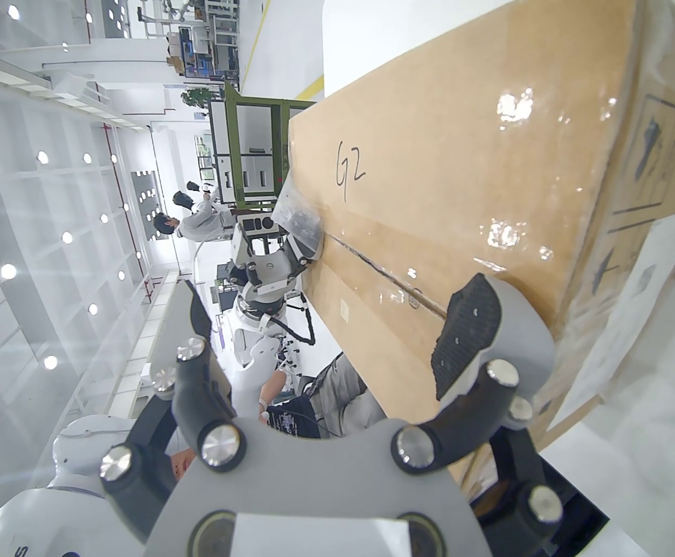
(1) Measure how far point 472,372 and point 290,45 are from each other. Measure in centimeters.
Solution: 323.1 centimeters.
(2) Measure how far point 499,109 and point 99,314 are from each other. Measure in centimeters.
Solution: 669.4 centimeters.
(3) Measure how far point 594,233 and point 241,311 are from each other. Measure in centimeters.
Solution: 36.9 centimeters.
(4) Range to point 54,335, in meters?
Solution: 3.741 meters.
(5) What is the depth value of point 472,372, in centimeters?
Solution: 7.5 centimeters.
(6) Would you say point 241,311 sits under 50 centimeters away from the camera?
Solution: Yep.
